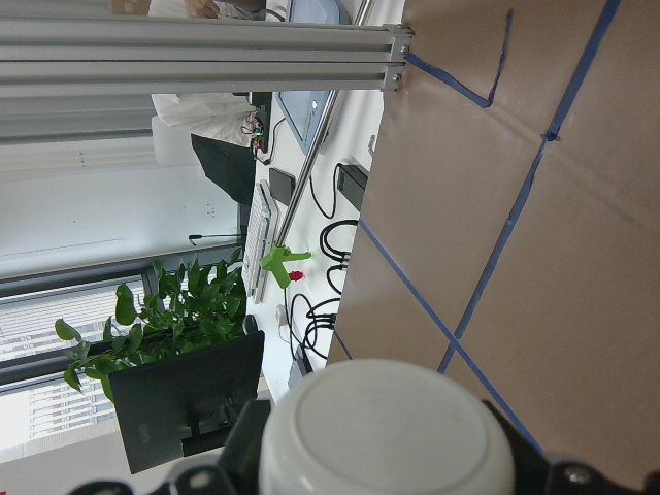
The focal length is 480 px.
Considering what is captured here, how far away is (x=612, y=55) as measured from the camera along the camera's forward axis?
1.087 ft

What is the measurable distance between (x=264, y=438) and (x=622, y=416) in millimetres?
356

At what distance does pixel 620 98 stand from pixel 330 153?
618mm

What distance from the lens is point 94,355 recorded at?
281.8 cm

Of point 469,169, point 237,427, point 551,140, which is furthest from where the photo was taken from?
point 469,169

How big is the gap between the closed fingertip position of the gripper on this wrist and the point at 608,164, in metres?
0.289

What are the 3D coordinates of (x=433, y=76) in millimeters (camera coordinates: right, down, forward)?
(106, -178, 500)

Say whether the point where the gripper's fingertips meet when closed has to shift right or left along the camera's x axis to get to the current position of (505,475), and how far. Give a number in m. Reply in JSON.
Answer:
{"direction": "right", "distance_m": 0.027}

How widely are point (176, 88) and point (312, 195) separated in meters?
0.582

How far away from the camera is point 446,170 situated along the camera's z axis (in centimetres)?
50.8

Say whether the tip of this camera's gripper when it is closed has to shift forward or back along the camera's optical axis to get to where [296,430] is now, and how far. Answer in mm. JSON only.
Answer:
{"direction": "back", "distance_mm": 45}

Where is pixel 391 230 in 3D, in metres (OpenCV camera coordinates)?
(0.077, -0.022, 0.625)

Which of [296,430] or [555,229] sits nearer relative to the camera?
[296,430]

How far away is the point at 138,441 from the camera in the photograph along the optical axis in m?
1.101

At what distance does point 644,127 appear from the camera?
0.320 metres

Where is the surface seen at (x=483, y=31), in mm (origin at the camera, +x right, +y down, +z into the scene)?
(136, -195, 432)

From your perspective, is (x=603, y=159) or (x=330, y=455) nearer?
(x=330, y=455)

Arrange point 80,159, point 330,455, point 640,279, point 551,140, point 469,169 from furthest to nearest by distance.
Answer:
point 80,159
point 469,169
point 551,140
point 640,279
point 330,455

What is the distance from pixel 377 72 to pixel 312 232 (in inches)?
22.13

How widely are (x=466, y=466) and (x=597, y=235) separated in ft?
1.030

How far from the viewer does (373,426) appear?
0.383 feet

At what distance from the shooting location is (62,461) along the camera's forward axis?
2314 millimetres

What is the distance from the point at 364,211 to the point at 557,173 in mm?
322

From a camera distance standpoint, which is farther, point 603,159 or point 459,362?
point 459,362

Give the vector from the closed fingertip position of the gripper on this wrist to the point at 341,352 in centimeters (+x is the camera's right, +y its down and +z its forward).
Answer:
(0.5, 12.4, 67.2)

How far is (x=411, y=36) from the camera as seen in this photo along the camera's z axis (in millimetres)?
513

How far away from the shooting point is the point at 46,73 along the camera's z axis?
39.0 cm
